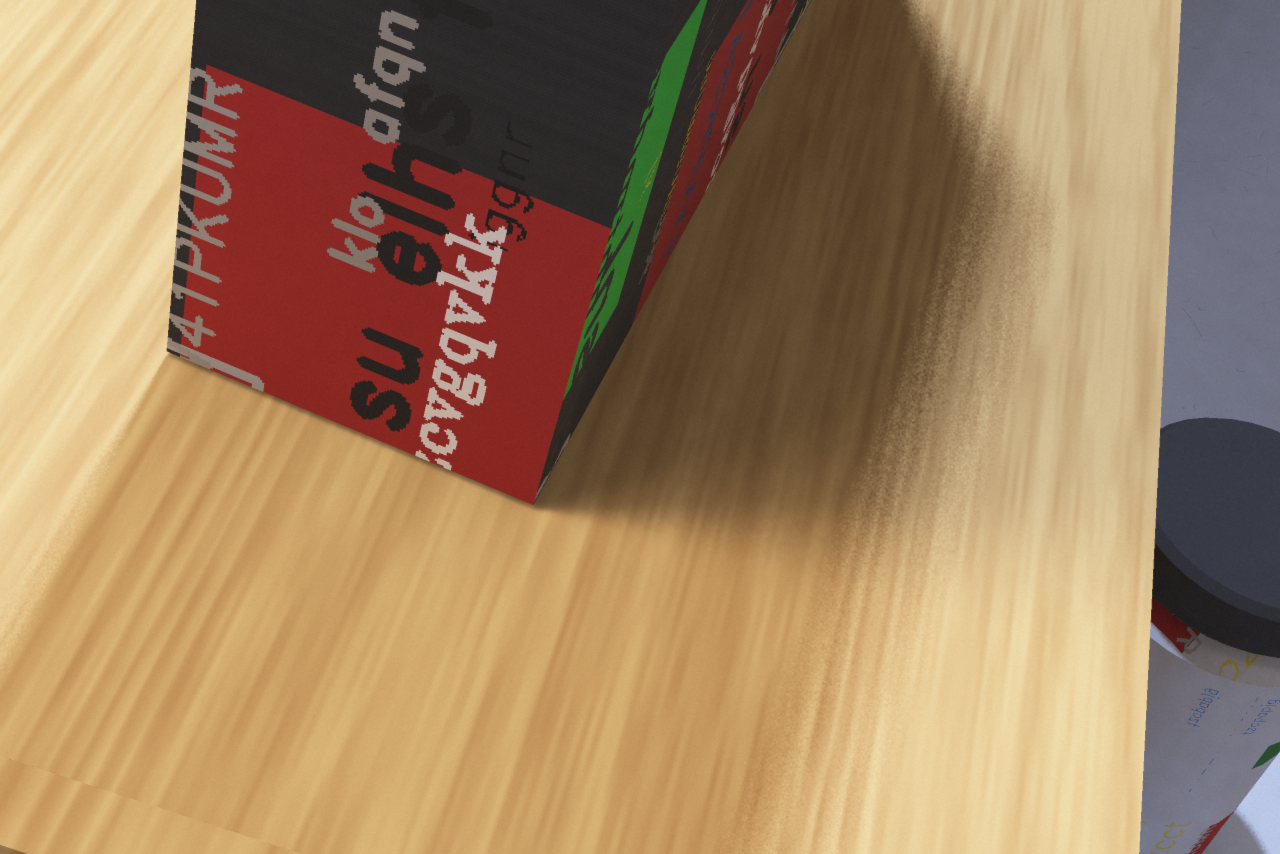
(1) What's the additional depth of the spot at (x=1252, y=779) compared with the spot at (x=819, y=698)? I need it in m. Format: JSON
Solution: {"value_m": 0.21}
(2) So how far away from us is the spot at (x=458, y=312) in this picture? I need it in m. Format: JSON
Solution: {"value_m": 0.25}
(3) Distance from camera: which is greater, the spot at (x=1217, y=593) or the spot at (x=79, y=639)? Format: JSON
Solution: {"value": "spot at (x=1217, y=593)"}
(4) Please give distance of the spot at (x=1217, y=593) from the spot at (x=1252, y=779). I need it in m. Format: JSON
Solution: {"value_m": 0.07}
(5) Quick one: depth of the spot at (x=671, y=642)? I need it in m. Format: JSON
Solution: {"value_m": 0.26}
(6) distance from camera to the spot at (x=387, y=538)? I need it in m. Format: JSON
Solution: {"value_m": 0.26}
